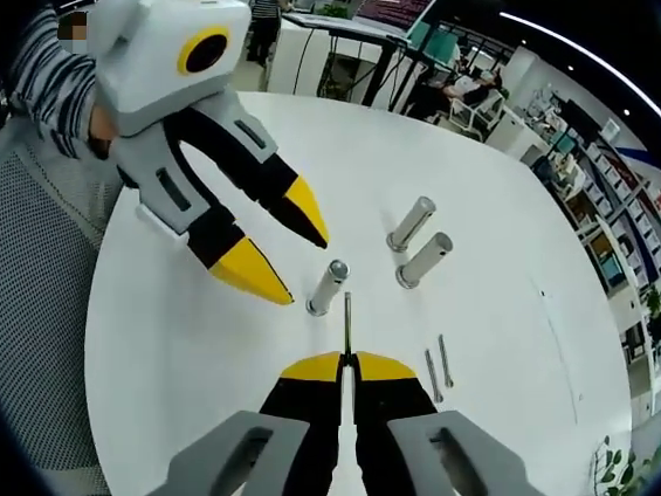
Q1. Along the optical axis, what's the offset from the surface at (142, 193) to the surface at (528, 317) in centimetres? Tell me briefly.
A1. Roughly 16.8 cm farther from the camera.

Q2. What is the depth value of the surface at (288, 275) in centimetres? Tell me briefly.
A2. Looks like 20.7 cm.

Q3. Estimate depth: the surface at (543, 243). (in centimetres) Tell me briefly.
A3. About 39.6 cm.

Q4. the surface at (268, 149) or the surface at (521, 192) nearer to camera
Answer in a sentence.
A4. The surface at (268, 149) is closer to the camera.

